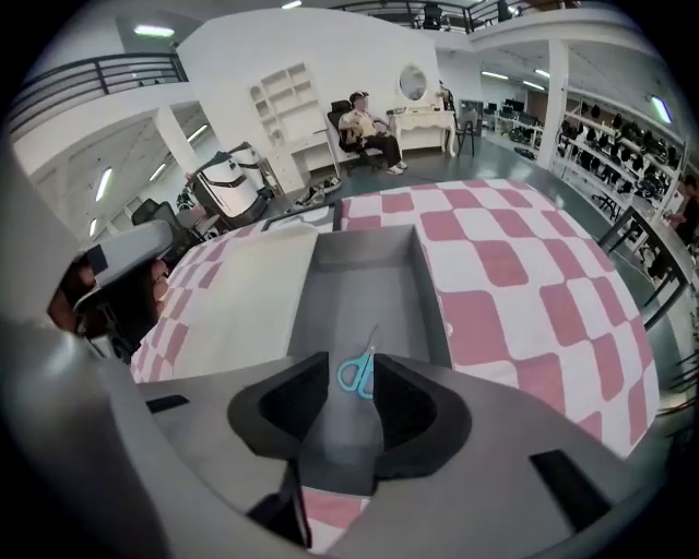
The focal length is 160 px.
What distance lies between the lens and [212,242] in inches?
17.57

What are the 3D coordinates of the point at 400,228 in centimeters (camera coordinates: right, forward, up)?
(5.8, 18.5, 5.3)

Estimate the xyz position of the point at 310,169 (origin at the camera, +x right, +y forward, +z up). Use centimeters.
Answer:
(-72.8, 274.0, 194.2)

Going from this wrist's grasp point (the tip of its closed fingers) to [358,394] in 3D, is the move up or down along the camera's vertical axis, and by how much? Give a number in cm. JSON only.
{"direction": "down", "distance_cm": 5.9}

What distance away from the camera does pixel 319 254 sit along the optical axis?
0.227 m

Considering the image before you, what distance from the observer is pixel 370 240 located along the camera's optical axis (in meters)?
0.202

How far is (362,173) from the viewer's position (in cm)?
225.5

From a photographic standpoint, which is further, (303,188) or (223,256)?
(303,188)

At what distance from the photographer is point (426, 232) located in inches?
9.83

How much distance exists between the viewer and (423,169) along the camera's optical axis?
194.7cm

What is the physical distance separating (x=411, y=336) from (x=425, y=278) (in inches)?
2.41

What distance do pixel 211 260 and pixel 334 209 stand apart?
1.181 feet

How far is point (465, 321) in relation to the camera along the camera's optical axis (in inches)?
6.12

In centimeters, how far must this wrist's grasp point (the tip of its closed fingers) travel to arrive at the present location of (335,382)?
6.9

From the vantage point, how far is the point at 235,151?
6.305 ft

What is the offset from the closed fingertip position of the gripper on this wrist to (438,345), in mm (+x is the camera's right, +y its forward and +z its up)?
(83, 21, -8)

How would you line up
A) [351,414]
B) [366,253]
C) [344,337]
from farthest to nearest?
[366,253], [344,337], [351,414]

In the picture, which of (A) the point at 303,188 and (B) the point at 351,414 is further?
(A) the point at 303,188

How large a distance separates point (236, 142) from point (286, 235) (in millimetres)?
3435

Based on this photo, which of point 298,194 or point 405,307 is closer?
point 405,307

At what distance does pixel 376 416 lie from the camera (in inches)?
4.78

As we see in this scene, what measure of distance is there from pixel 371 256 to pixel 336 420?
19.2cm

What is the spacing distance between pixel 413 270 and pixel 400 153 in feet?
8.284

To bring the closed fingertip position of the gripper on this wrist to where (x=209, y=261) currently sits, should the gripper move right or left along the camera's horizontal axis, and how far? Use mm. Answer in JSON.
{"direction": "left", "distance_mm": 377}

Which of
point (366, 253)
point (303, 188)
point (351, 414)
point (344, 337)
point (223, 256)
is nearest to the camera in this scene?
point (351, 414)

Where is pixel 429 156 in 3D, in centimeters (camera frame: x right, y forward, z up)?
(129.0, 221.5, 191.5)

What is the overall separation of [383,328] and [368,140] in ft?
8.168
